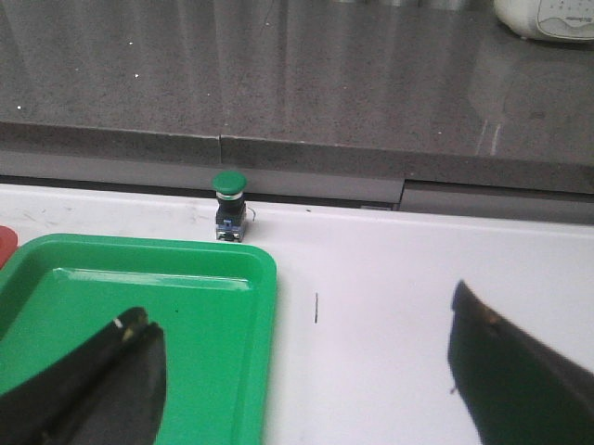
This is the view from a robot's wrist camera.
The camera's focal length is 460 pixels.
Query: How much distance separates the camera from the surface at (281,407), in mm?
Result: 377
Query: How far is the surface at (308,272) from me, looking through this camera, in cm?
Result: 49.7
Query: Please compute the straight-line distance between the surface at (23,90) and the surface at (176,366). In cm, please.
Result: 42.5
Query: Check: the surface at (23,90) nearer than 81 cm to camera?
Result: Yes.
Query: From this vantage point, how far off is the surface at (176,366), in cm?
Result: 39.9
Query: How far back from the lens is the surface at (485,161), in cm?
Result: 52.9
